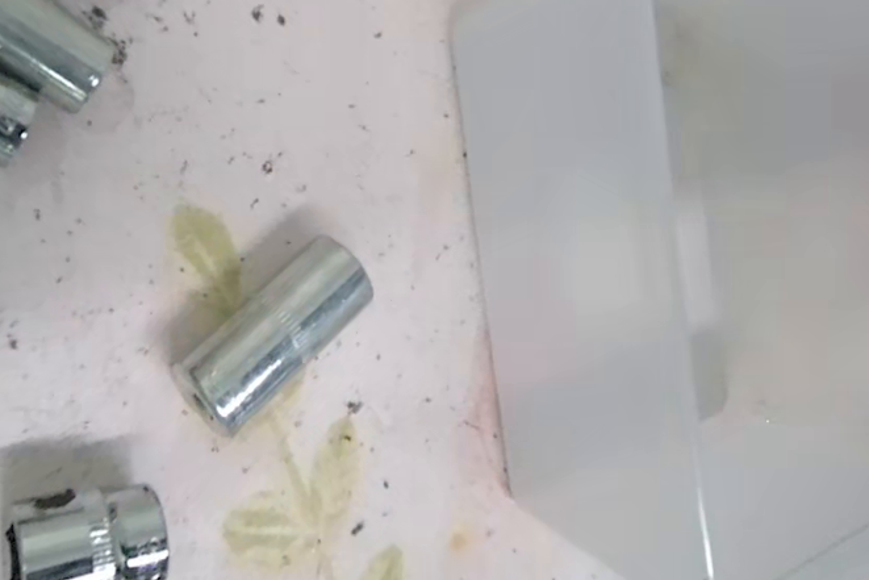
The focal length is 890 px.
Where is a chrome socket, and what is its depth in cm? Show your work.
Pixel: (82, 537)
Edges: (8, 566), (167, 545)
Apparent size = sqrt((167 - 8)^2 + (566 - 545)^2) = 160 px
Real size ≈ 3.1 cm
Depth = focal length * real size / apparent size = 890 * 3.1 / 160 = 17.2 cm
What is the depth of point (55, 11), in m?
0.18
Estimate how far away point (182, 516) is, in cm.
20.4
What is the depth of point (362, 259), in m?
0.23
